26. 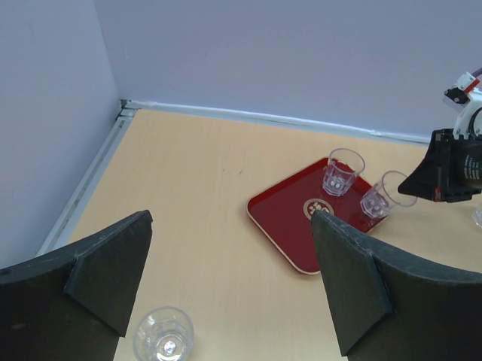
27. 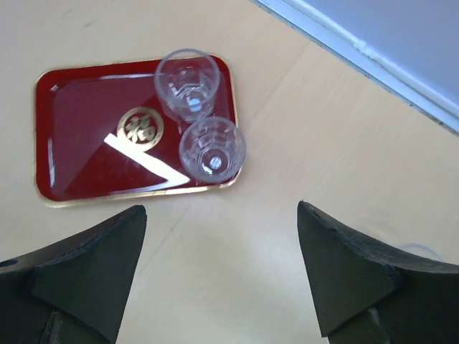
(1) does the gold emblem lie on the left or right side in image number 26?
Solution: right
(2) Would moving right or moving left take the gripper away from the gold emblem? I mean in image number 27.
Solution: right
